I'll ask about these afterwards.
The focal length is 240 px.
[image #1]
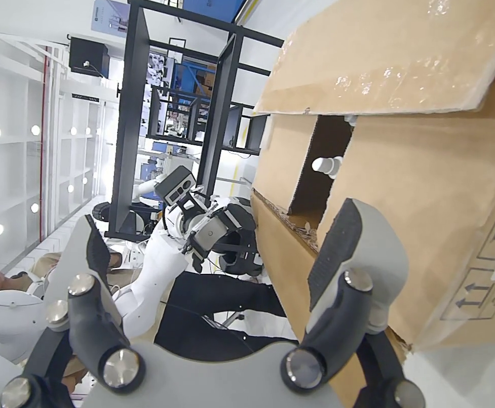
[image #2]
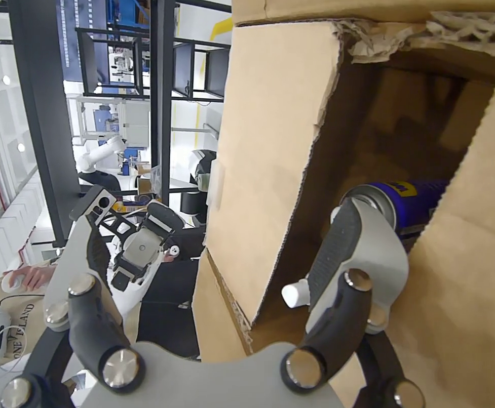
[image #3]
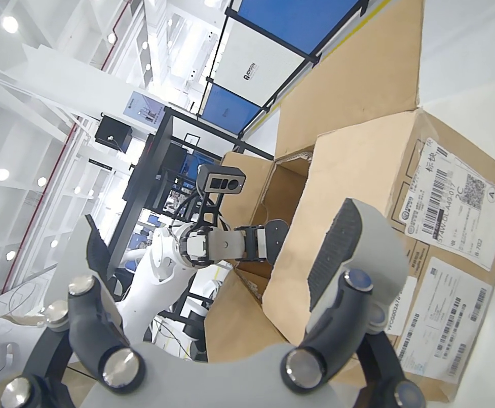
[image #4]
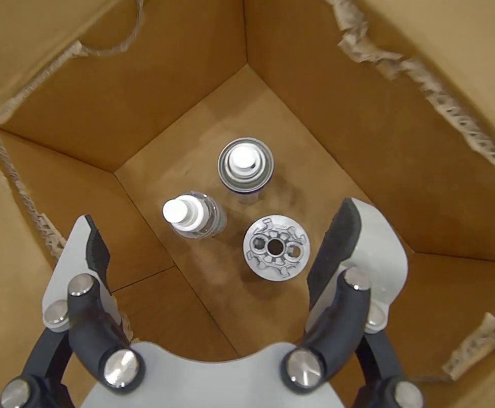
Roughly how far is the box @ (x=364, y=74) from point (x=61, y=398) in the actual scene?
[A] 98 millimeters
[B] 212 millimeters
B
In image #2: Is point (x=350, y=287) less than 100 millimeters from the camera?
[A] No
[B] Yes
B
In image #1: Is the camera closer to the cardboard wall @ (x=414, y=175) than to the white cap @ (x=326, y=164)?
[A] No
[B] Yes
B
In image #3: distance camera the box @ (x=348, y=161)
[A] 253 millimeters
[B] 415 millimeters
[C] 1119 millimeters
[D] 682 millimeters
A
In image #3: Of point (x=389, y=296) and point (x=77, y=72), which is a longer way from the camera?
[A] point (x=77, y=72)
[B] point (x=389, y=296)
A
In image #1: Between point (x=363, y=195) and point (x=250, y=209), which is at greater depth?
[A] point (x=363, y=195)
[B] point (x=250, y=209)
B
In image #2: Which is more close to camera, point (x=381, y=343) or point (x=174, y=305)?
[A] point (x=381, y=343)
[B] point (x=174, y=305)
A
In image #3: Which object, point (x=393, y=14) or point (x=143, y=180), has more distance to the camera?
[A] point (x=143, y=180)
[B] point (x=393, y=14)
A
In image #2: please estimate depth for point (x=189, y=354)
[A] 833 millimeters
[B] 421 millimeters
A
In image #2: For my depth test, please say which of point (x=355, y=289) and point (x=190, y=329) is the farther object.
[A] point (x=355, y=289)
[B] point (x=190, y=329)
B
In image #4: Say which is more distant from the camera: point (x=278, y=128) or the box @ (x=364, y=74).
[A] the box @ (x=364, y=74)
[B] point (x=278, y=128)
B
